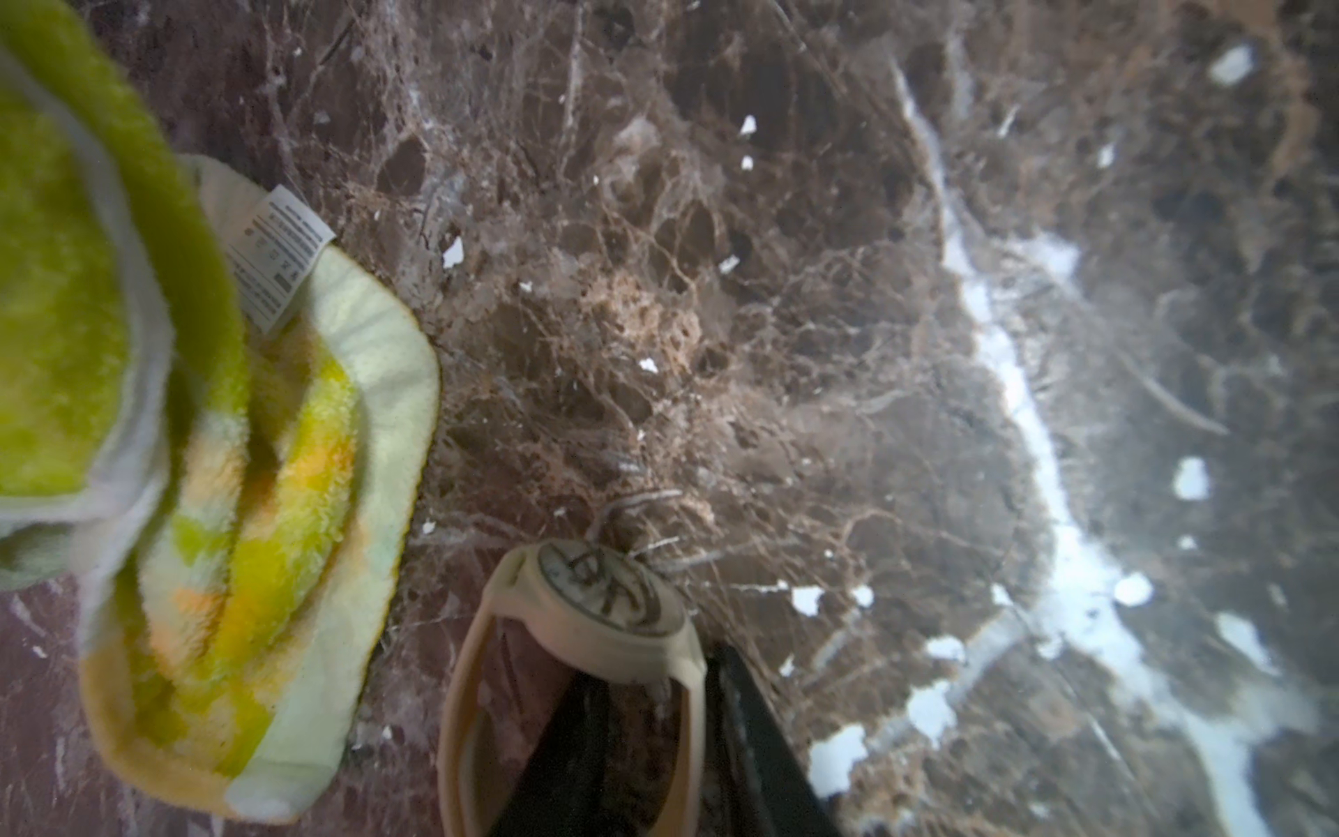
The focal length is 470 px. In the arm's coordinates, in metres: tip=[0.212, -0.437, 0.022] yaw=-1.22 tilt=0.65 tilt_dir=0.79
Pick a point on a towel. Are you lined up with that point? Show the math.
Towel: pixel (216, 492)
Going straight down, the gripper lands at: (668, 658)
Error right in the picture ≈ -0.082 m
Error up in the picture ≈ 0.034 m
Picture right, in the arm's axes = (cos(yaw), sin(yaw)) = (cos(-1.22), sin(-1.22)) = (0.344, -0.939)
Picture up, in the arm's axes = (-sin(yaw), cos(yaw)) = (0.939, 0.344)
Move = error right × picture right + error up × picture up = -0.082 × (0.344, -0.939) + 0.034 × (0.939, 0.344) = (0.004, 0.089) m
Target = tip + move = (0.212, -0.437) + (0.004, 0.089) = (0.216, -0.348) m
Length of the move = √(0.004² + 0.089²) = 0.089 m
Lined up (within 0.02 m)? 0.089 ≥ 0.02, so no
